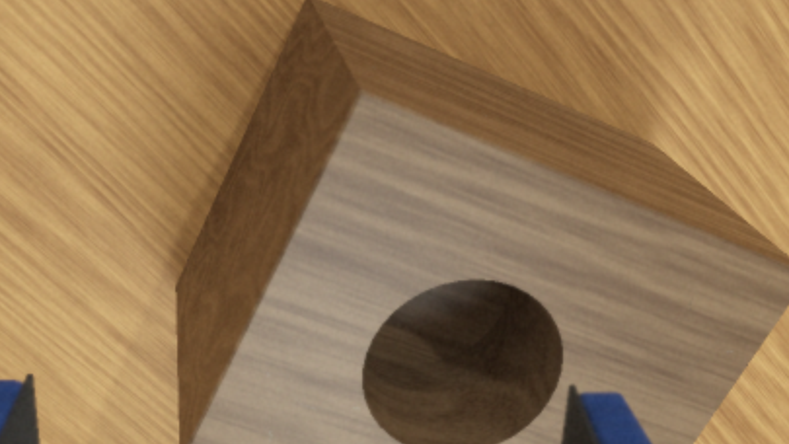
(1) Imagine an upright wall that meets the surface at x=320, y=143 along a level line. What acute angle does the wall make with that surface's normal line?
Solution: 90°
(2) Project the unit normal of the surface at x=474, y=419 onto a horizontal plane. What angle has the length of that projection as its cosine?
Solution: 0°
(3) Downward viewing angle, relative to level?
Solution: 63°
